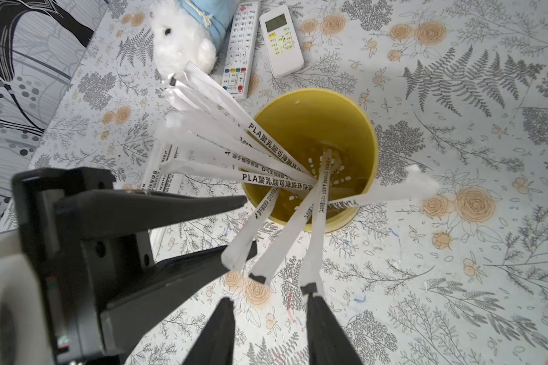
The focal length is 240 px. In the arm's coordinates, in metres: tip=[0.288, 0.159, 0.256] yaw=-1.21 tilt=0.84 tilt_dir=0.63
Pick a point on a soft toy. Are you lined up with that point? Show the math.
Soft toy: at (192, 18)
Going straight down, the gripper lands at: (324, 278)
Gap right in the image ≈ -0.174 m
Gap up in the image ≈ 0.360 m
Image right, in the arm's axes = (cos(yaw), sin(yaw)) = (cos(-1.21), sin(-1.21)) = (0.353, -0.936)
Image up, in the arm's axes = (-sin(yaw), cos(yaw)) = (0.936, 0.353)
Move = gap right * image right + gap up * image up = -0.174 * (0.353, -0.936) + 0.360 * (0.936, 0.353) = (0.276, 0.290) m
Target = tip + move = (0.288, 0.159) + (0.276, 0.290) = (0.564, 0.449) m
Distance to move = sqrt(0.276^2 + 0.290^2) = 0.400 m
Lined up (within 0.02 m)? 0.400 >= 0.02, so no
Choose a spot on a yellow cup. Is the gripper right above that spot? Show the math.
Yellow cup: at (313, 119)
Going straight down, the gripper lands at: (324, 278)
Gap right in the image ≈ 0.010 m (measured in the arm's xy plane; from this camera angle, the point appears left of the landing spot)
Gap up in the image ≈ 0.147 m
Image right, in the arm's axes = (cos(yaw), sin(yaw)) = (cos(-1.21), sin(-1.21)) = (0.353, -0.936)
Image up, in the arm's axes = (-sin(yaw), cos(yaw)) = (0.936, 0.353)
Move = gap right * image right + gap up * image up = 0.010 * (0.353, -0.936) + 0.147 * (0.936, 0.353) = (0.141, 0.043) m
Target = tip + move = (0.288, 0.159) + (0.141, 0.043) = (0.429, 0.202) m
Distance to move = sqrt(0.141^2 + 0.043^2) = 0.147 m
Lined up (within 0.02 m)? 0.147 >= 0.02, so no
